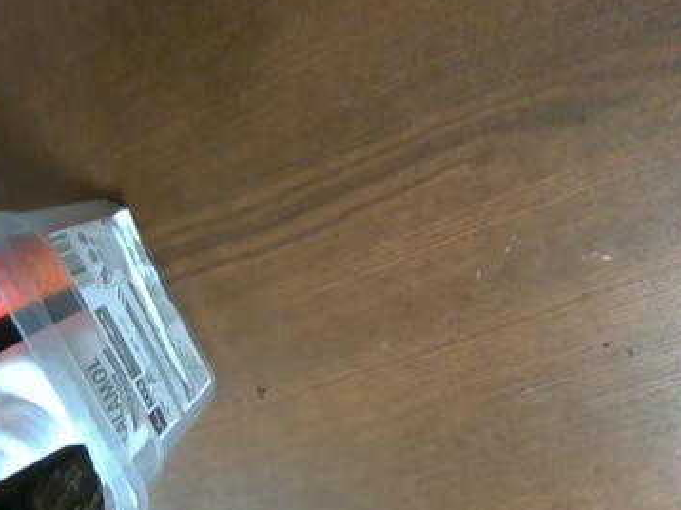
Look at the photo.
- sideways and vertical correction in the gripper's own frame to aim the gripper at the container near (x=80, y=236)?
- 0.129 m to the left; 0.027 m down
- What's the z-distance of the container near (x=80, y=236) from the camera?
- 0.252 m
